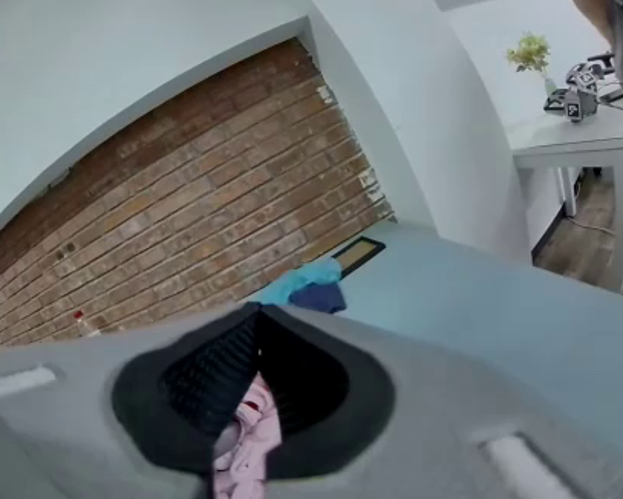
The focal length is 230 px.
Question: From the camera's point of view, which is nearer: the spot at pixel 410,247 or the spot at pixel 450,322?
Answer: the spot at pixel 450,322

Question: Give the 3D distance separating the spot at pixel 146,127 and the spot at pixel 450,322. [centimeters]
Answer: 87.9 centimetres

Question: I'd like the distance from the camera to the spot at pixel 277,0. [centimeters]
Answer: 40.1 centimetres

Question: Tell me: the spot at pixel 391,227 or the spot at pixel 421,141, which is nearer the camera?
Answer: the spot at pixel 421,141

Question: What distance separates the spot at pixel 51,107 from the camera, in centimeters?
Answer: 30.7 centimetres

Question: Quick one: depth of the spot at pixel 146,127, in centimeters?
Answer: 51.9 centimetres

